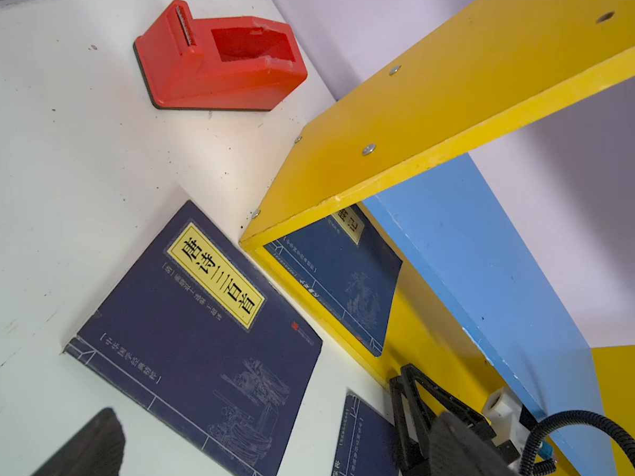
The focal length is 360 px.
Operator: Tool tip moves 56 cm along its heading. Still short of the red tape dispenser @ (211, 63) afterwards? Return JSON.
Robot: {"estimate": false}
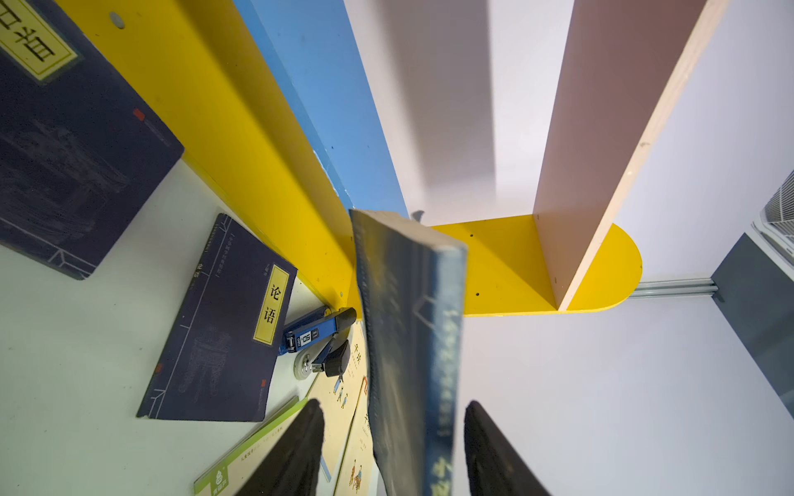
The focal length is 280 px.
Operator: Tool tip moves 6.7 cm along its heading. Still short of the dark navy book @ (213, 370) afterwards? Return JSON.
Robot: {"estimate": true}
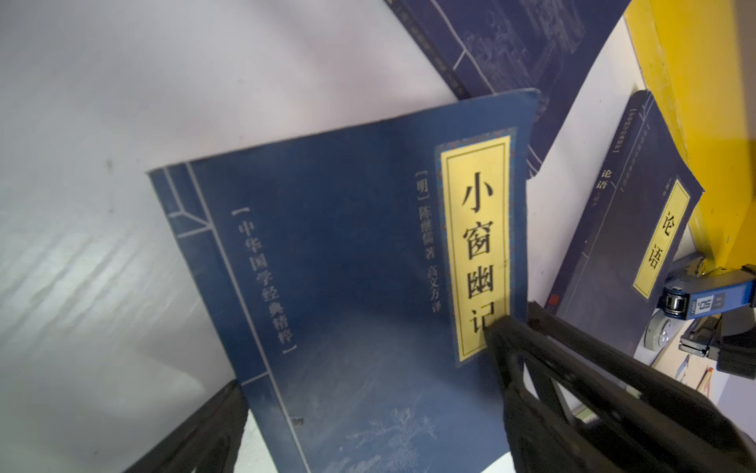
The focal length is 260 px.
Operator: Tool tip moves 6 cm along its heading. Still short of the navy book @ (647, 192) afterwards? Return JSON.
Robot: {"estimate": true}
